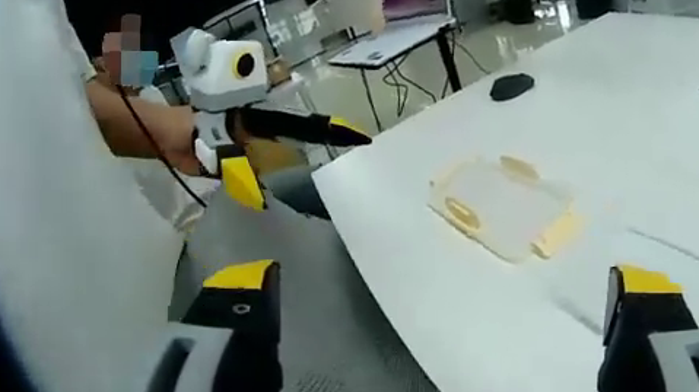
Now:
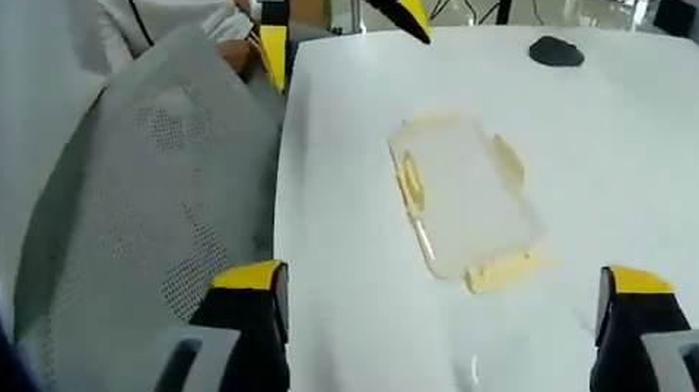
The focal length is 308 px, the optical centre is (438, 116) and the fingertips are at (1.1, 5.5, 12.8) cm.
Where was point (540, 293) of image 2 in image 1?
[593, 230]
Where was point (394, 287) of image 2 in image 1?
[488, 284]
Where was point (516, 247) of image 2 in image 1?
[558, 213]
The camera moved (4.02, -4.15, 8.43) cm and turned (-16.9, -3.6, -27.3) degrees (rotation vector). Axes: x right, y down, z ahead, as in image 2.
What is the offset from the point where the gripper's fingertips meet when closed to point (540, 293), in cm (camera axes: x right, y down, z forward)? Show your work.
Same point in image 1: (593, 230)
Lens distortion: large, but it has little effect on this depth
Without the rotation = (593, 230) rotated by (16.9, 3.6, 27.3) degrees = (556, 197)
Disparity in y = 197 - 293 = -96 px
Pixels from centre = 197 - 116 = 81 px
Depth = (focal length * move down - pixels from centre * move ahead) / disparity = (308 * (-4.15) - 81 * 8.43) / (-96) = (-1278.2 - 682.83) / (-96) = -1961.03 / (-96) = 20.4 cm
Right of the camera ≈ 8.1 cm
Down from the camera ≈ 14.0 cm
From the fingertips = (right, down, depth) - fingertips = (8.1, 14.0, 20.4) - (1.1, 5.5, 12.8) = (7.0, 8.5, 7.6) cm
If I closed now, would that point be between the fingertips? no
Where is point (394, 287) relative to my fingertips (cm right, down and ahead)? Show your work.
Same point in image 1: (488, 284)
Lens distortion: large, but it has little effect on this depth
Without the rotation = (488, 284) rotated by (16.9, 3.6, 27.3) degrees = (446, 191)
Disparity in y = 191 - 287 = -96 px
Pixels from centre = 191 - 116 = 75 px
Depth = (focal length * move down - pixels from centre * move ahead) / disparity = (308 * (-4.15) - 75 * 8.43) / (-96) = (-1278.2 - 632.25) / (-96) = -1910.45 / (-96) = 19.9 cm
Right of the camera ≈ -3.2 cm
Down from the camera ≈ 12.6 cm
From the fingertips = (right, down, depth) - fingertips = (-3.2, 12.6, 19.9) - (1.1, 5.5, 12.8) = (-4.3, 7.1, 7.1) cm
If I closed now, would that point be between the fingertips? no
